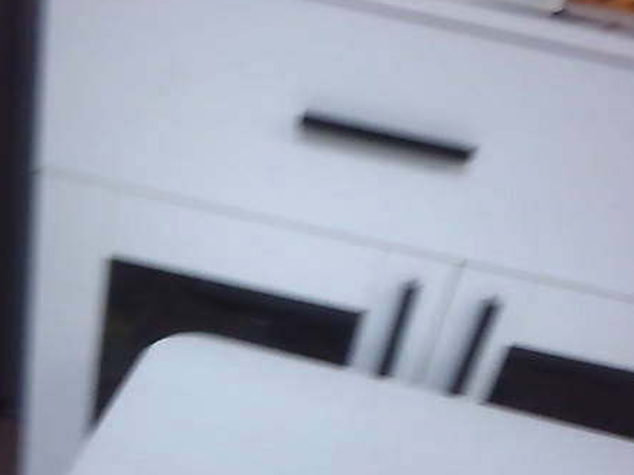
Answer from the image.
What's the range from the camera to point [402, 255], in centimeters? 61.5 cm
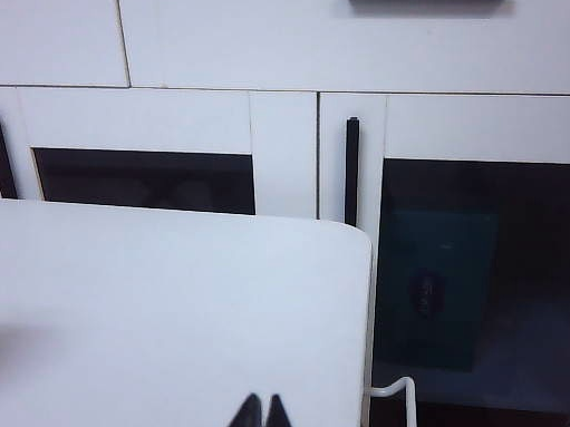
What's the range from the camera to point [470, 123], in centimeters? 50.8 cm
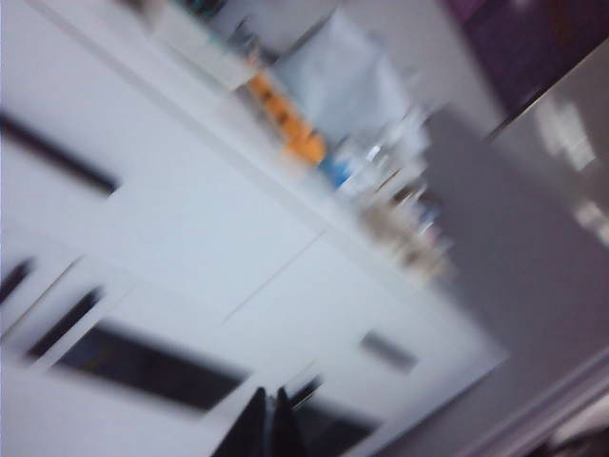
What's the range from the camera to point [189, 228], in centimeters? 48.7 cm
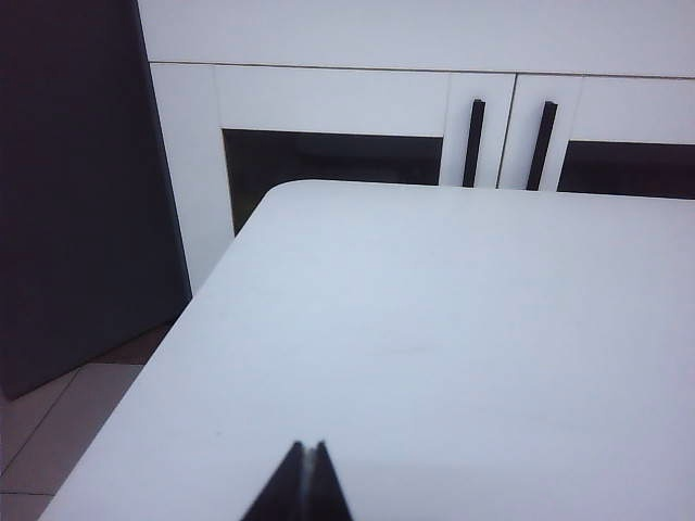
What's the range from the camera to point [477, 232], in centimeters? 44.7 cm
